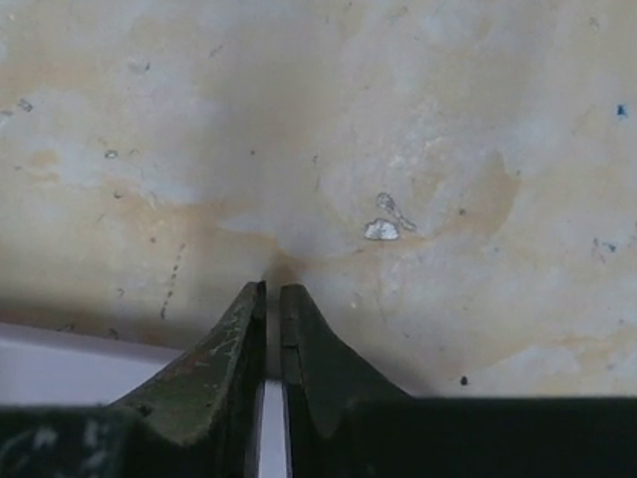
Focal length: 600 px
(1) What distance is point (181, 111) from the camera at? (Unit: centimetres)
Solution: 13.6 cm
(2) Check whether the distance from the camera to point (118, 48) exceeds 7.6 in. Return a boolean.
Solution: false
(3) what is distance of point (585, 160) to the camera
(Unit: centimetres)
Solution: 14.8 cm
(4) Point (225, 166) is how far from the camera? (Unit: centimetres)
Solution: 14.1 cm
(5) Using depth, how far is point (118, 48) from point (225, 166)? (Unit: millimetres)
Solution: 36 mm
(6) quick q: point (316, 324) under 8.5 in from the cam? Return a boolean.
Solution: true
